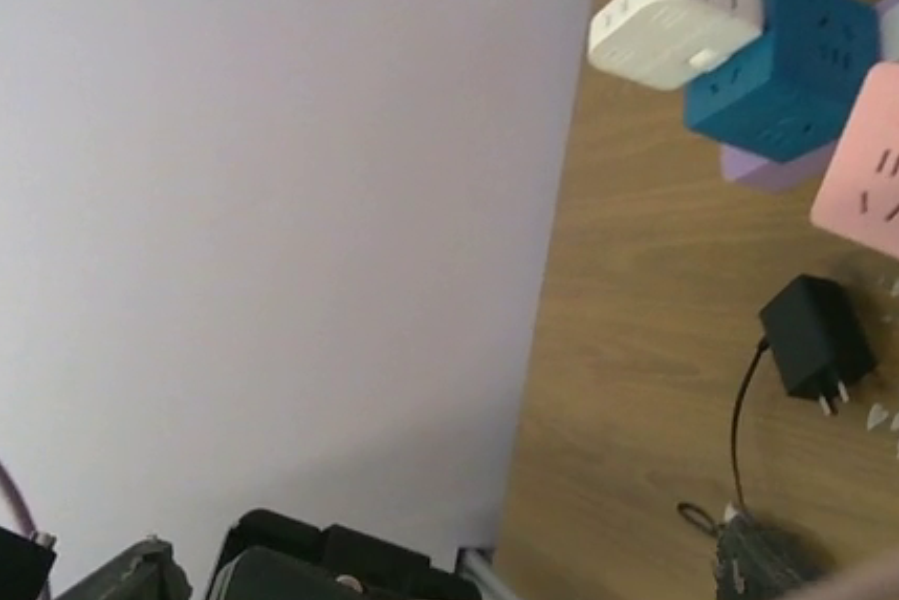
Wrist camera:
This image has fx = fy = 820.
**Is it true that the plug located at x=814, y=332 is anywhere but the left half of the image?**
Yes.

**If you stood in front of the camera looking at it, would the plug be on your left?**
Yes.

**To bring the white adapter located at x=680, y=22 to the middle of the view, should the viewport pan right or left?**
Right.

**For the white adapter to be deleted by the crop, which half of the frame should be trimmed off, left or right?**
Right.

